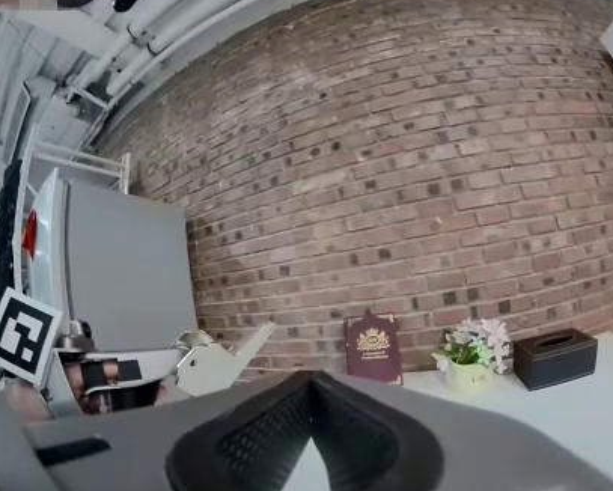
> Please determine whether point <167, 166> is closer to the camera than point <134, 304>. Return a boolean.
False
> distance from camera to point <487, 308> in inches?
The depth is 23.1 inches.
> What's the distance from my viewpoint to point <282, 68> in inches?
Approximately 35.6 inches.
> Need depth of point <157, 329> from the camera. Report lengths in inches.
28.1 inches.
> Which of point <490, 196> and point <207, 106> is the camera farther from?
Point <207, 106> lies farther out.
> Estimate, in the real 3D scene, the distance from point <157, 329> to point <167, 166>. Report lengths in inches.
Estimated: 34.7 inches.
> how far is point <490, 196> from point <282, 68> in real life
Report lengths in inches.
Somewhere around 39.3 inches.
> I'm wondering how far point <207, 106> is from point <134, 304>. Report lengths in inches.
roughly 40.1 inches
